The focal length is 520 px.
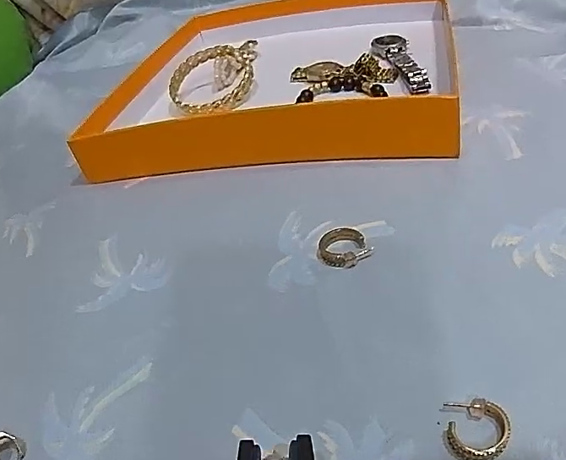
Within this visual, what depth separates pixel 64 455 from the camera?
14.8 cm

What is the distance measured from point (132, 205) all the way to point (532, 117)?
0.212 meters

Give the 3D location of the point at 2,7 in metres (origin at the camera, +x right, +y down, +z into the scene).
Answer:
(-0.356, -0.308, 0.569)

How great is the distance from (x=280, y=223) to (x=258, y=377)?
78 millimetres

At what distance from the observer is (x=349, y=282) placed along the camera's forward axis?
7.19 inches

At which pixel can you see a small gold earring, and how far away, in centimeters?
[8, 450], 15.4 centimeters

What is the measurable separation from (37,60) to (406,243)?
611 mm

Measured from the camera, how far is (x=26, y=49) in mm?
580

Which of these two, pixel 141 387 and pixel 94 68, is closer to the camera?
pixel 141 387

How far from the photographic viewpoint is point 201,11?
495 millimetres

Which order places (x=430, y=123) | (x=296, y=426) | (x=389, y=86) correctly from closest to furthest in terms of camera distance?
1. (x=296, y=426)
2. (x=430, y=123)
3. (x=389, y=86)

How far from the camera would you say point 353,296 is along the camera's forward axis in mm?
177

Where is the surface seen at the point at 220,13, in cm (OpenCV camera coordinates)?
(-5.2, -18.7, 41.7)

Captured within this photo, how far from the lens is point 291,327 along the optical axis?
0.565ft

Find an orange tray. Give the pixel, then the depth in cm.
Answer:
[263,145], 25.2 cm

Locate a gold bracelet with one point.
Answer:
(212, 78)

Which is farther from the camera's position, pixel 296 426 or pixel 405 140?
pixel 405 140

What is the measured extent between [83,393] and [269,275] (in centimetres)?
8.1

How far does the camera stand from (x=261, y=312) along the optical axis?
18.1cm

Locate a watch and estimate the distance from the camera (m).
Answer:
(403, 65), 0.302 m

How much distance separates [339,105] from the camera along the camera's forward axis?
0.229m
